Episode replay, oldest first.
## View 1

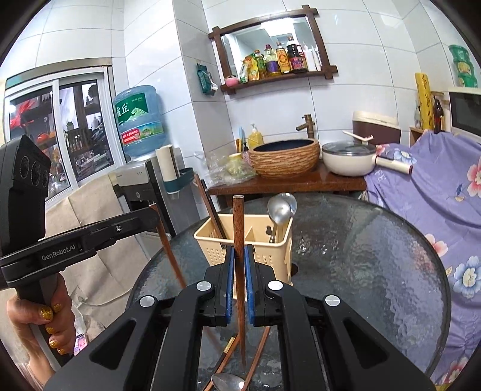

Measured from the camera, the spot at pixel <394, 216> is 41.0 cm away.
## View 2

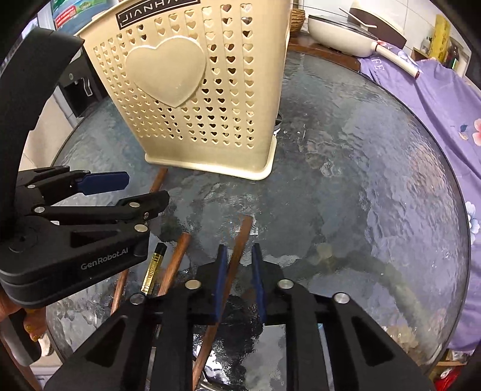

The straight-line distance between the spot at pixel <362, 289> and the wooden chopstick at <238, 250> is 10.6 cm.
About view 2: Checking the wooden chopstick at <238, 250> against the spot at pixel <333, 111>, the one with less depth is the wooden chopstick at <238, 250>.
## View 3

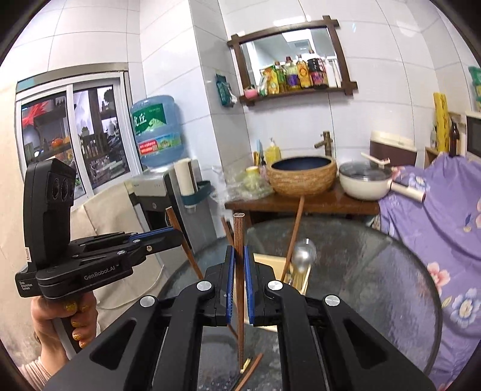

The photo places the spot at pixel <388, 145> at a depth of 67.0 cm.
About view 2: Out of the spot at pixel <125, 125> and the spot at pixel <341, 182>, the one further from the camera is the spot at pixel <125, 125>.
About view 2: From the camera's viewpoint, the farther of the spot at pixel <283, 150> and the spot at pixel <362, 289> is the spot at pixel <283, 150>.
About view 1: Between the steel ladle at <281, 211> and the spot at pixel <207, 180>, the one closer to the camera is the steel ladle at <281, 211>.
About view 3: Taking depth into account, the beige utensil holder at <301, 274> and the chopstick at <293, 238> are 6.2 cm apart.
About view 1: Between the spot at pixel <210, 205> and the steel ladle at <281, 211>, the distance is 12.5 cm.
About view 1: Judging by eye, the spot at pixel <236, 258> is 11.8 cm from the camera.
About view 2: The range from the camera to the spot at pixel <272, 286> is 7.8 cm.
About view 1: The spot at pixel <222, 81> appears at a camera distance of 108.9 cm.
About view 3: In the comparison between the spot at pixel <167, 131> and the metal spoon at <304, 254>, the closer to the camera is the metal spoon at <304, 254>.
